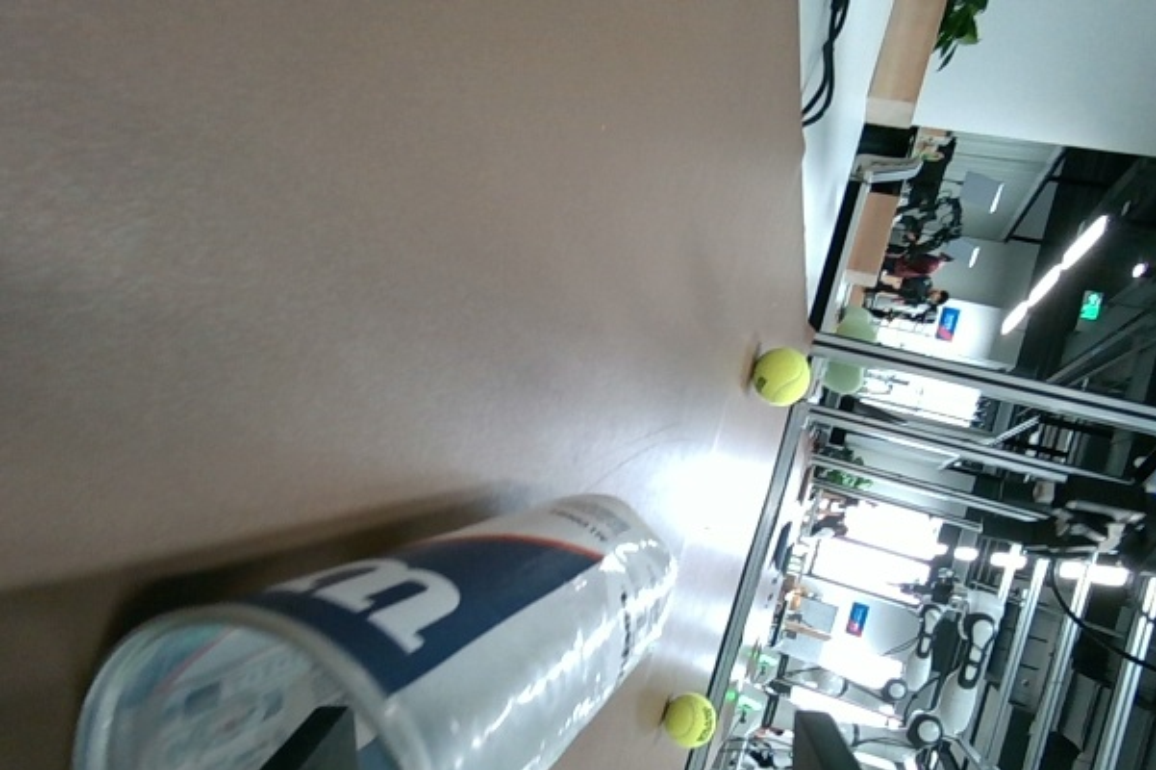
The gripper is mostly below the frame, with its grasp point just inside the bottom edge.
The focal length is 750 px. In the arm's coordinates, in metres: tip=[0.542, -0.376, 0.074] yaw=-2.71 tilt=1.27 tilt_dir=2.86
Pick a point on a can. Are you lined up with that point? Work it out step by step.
Can: at (433, 665)
Going straight down, the gripper lands at: (503, 725)
Error right in the picture ≈ -0.002 m
Error up in the picture ≈ 0.021 m
Picture right, in the arm's axes = (cos(yaw), sin(yaw)) = (cos(-2.71), sin(-2.71)) = (-0.908, -0.418)
Picture up, in the arm's axes = (-sin(yaw), cos(yaw)) = (0.418, -0.908)
Move = error right × picture right + error up × picture up = -0.002 × (-0.908, -0.418) + 0.021 × (0.418, -0.908) = (0.011, -0.018) m
New position = tip + move = (0.542, -0.376) + (0.011, -0.018) = (0.553, -0.394) m
Distance to move = √(0.011² + (-0.018)²) = 0.021 m
Lined up (within 0.02 m)? 0.021 ≥ 0.02, so no
